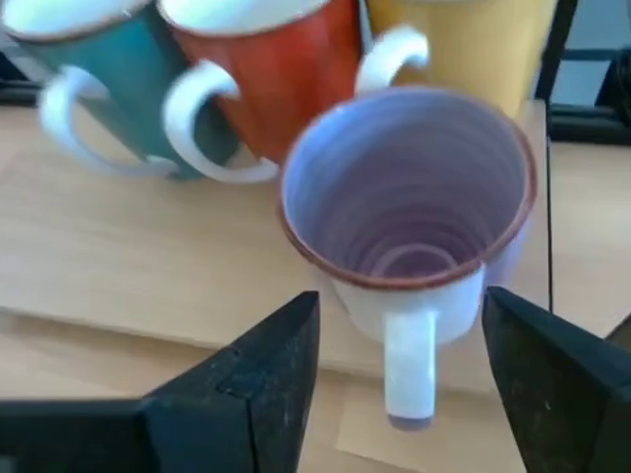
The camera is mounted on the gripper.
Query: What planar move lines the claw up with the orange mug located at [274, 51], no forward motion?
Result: left: 4.9 cm and up: 6.6 cm
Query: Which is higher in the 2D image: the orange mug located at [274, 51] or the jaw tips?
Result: the orange mug located at [274, 51]
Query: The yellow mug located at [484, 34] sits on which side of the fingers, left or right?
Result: right
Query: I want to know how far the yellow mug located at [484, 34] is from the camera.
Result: 18.3 cm
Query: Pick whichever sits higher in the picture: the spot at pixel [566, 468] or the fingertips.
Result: the fingertips
